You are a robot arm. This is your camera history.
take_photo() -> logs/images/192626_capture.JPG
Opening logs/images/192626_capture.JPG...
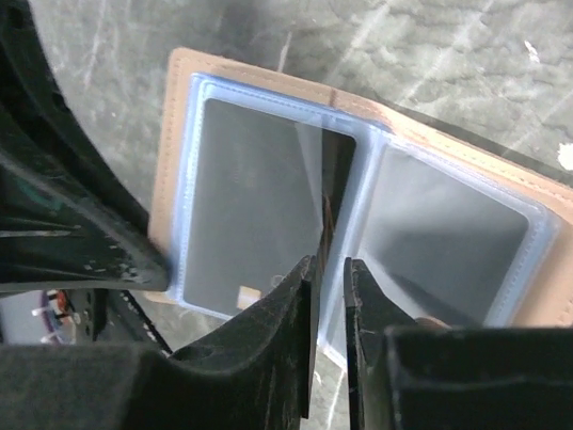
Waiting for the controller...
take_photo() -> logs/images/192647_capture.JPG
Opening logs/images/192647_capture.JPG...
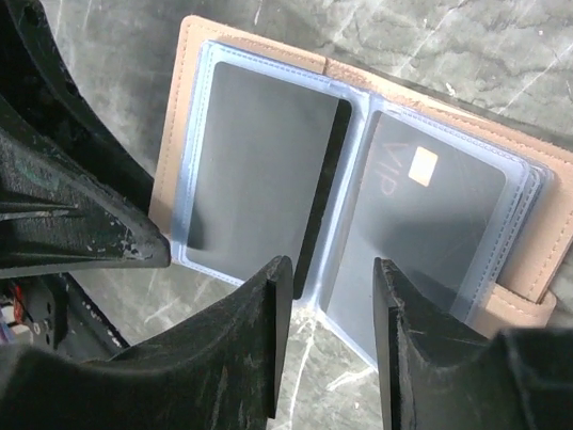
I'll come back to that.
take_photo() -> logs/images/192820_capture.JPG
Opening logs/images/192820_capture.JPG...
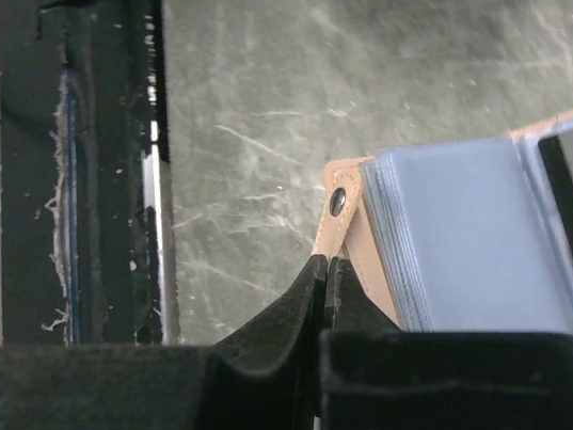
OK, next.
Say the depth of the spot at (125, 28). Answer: 0.283 m
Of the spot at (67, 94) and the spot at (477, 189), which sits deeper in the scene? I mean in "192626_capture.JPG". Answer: the spot at (67, 94)
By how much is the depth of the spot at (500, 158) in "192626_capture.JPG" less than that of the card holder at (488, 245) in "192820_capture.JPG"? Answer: 0.031 m
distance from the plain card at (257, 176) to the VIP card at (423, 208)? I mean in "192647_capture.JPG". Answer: 0.067 m
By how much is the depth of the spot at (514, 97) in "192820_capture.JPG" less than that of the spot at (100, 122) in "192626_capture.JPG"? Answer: 0.156 m
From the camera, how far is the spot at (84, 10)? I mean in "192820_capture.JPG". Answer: 0.298 m
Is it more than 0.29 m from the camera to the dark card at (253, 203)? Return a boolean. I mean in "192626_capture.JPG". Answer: false
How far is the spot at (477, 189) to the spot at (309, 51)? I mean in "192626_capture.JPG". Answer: 0.087 m
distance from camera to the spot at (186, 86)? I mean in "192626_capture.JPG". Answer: 0.166 m
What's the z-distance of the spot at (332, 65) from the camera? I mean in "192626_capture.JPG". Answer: 0.170 m
